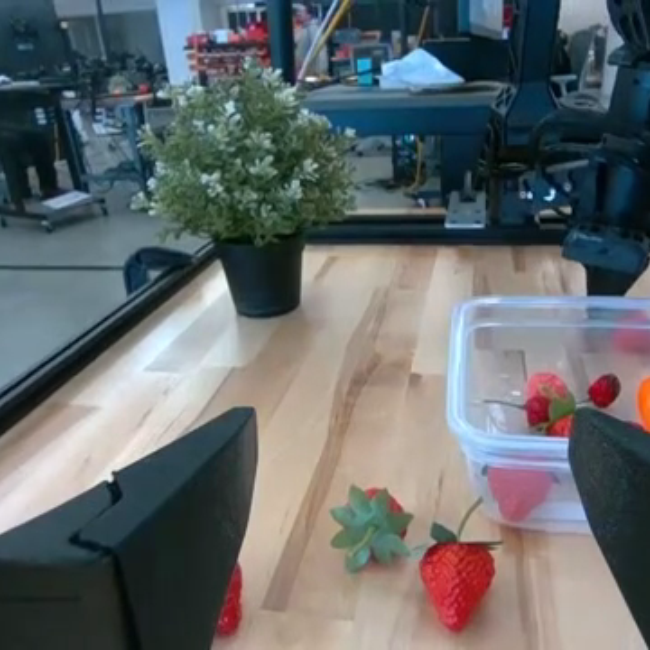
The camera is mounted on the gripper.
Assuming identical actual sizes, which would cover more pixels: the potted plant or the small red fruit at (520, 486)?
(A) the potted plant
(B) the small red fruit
B
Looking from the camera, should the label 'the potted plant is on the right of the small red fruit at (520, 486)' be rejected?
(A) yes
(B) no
A
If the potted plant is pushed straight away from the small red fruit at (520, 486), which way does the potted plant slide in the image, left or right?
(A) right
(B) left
B
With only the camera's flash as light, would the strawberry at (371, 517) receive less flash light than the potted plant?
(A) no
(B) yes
A
